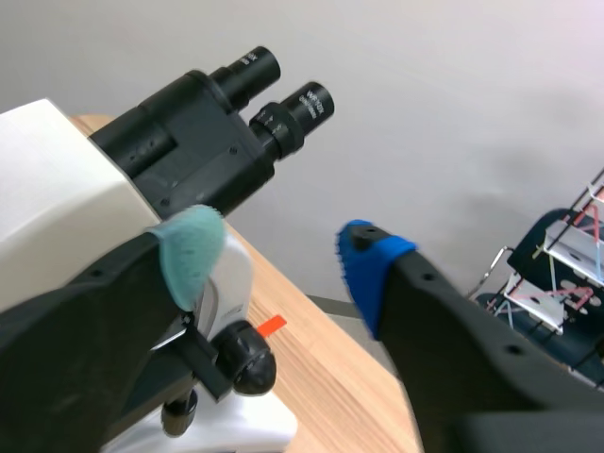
Who's farther from the camera here, the eyepieces at pixel (310, 107) or the spot at (285, 176)? My answer is the spot at (285, 176).
how far is it the spot at (456, 228) to the eyepieces at pixel (310, 107) Roughly 47.4 inches in a straight line.
Between the spot at (283, 208) and the spot at (344, 118), which is further from where the shot was taken? It's the spot at (283, 208).
Find the depth of the spot at (456, 228). Its depth is about 51.9 inches.
Compute the norm of the vector from the spot at (130, 219) to the spot at (290, 264). Roughly 49.5 inches in a straight line.
How far is the spot at (360, 368) from me, looking through this camera? It's roughly 20.3 inches from the lens.
How far does the spot at (283, 208) sit from the spot at (344, 118)? About 14.6 inches, straight-line.
Which is farther away in this picture, the spot at (290, 264) or the spot at (130, 219)? The farther one is the spot at (290, 264).
